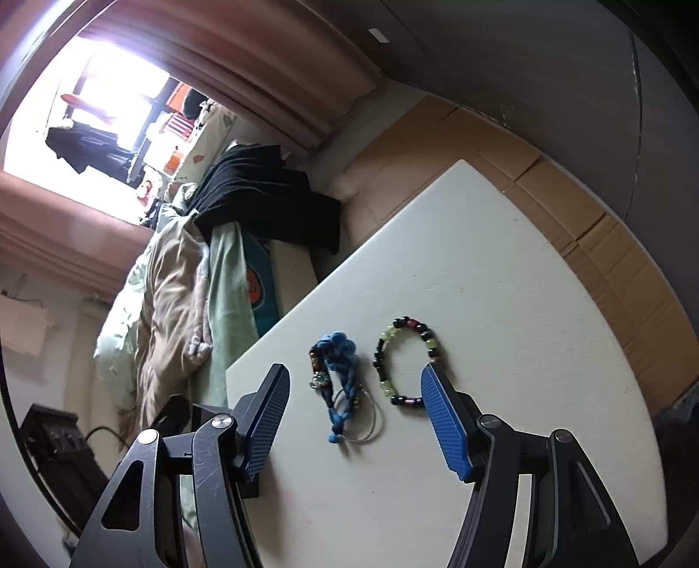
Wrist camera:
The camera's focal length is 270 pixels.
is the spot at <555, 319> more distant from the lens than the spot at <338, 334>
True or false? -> False.
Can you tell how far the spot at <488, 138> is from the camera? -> Approximately 26.5 inches.
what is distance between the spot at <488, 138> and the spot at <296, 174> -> Approximately 30.0 inches.
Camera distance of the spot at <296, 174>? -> Approximately 40.3 inches.
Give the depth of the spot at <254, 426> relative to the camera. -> Approximately 3.0 inches.
